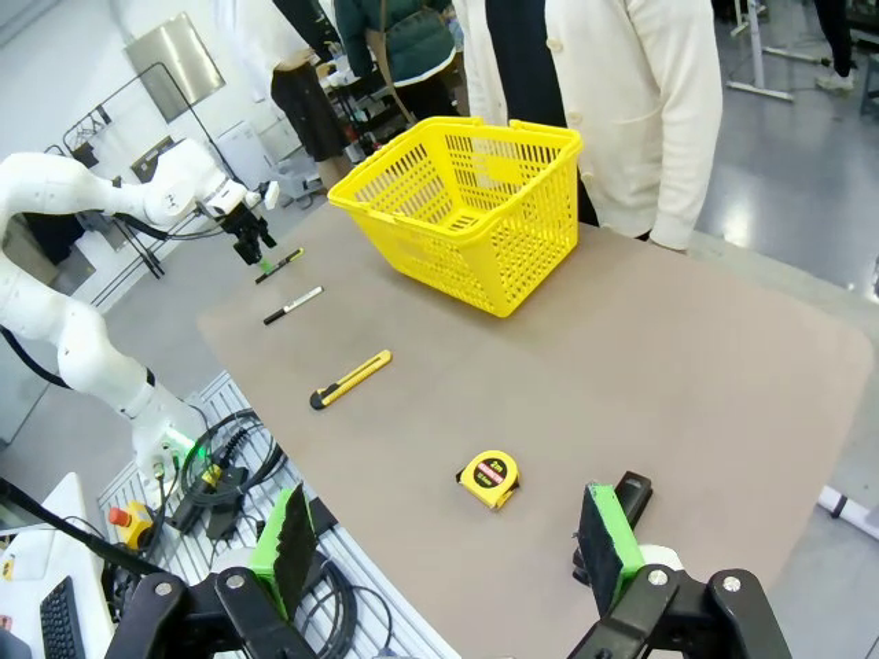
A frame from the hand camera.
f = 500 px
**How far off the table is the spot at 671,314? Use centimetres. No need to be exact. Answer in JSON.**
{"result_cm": 0}

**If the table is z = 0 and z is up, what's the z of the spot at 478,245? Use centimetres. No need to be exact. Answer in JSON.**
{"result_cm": 16}

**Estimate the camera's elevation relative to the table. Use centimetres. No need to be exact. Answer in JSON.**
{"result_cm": 51}

